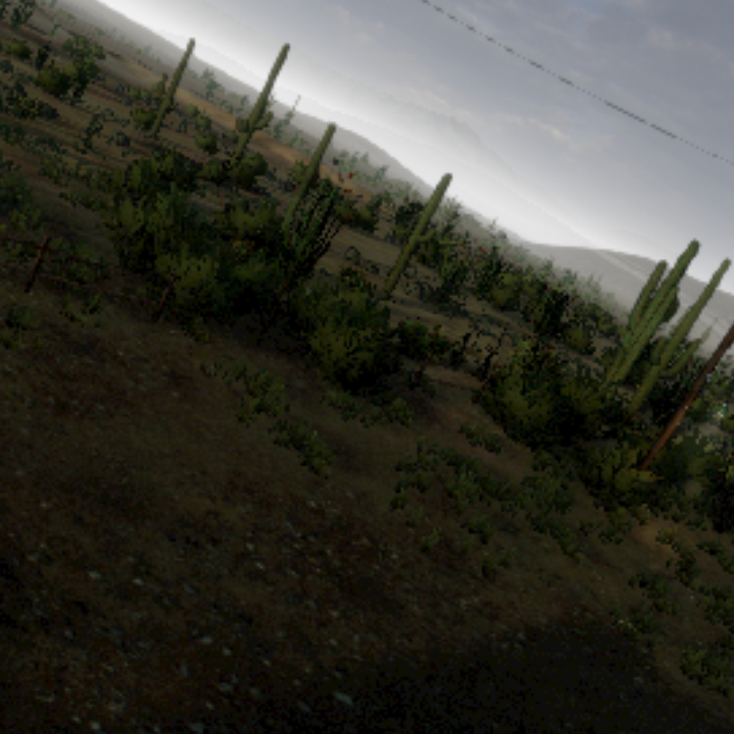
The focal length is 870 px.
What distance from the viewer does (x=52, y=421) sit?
1006 centimetres

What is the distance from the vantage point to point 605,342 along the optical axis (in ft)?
266

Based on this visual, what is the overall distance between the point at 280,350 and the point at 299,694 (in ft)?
36.2

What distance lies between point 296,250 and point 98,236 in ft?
27.8

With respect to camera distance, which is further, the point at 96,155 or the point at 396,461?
the point at 96,155

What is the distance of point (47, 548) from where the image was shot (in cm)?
757

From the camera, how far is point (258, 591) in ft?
29.4

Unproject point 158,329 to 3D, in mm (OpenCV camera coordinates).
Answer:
(-3721, -655, 15023)

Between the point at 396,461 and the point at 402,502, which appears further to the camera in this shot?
the point at 396,461

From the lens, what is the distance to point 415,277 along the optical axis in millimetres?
51421

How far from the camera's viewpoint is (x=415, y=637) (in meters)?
9.91

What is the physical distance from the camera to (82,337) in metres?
13.0

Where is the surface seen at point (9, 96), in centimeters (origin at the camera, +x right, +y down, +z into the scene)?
(-1684, -1265, 3948)

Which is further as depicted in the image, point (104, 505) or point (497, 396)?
point (497, 396)

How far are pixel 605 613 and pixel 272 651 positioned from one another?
7.87 meters

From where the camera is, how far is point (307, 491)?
482 inches

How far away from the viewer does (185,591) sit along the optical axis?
8.16 m

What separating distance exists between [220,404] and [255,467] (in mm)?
1767

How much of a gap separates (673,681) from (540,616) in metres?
2.33

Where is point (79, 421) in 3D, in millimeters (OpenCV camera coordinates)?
(-3584, 680, 10453)

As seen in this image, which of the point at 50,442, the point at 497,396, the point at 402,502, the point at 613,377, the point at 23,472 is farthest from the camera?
the point at 613,377

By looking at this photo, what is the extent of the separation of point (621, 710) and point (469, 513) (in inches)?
185

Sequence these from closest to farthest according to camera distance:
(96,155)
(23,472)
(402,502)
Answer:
(23,472)
(402,502)
(96,155)
